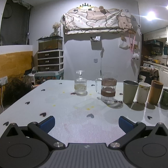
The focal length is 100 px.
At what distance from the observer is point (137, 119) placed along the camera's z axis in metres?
0.31

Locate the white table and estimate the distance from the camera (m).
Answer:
[61,106], 0.412 m

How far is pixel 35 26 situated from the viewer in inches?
48.26

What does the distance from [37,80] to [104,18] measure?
1225mm

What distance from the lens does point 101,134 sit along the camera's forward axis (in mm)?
253

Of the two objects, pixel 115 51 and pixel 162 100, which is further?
pixel 115 51

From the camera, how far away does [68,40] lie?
4.126 feet

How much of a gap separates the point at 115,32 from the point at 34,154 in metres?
1.40

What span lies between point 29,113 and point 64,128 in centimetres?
17.9

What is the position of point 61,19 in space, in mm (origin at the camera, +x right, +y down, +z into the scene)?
(-333, -953, 1152)

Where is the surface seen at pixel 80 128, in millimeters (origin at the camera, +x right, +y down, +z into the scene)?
(-11, 139, 280)

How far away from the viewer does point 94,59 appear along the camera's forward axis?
129.7 cm

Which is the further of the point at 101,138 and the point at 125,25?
the point at 125,25

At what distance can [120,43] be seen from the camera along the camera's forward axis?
1172mm

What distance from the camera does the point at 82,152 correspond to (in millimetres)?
49

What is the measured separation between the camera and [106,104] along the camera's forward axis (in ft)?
1.39

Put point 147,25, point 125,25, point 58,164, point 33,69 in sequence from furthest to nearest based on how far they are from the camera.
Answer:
point 147,25, point 33,69, point 125,25, point 58,164

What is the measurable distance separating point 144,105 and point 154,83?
0.12 m
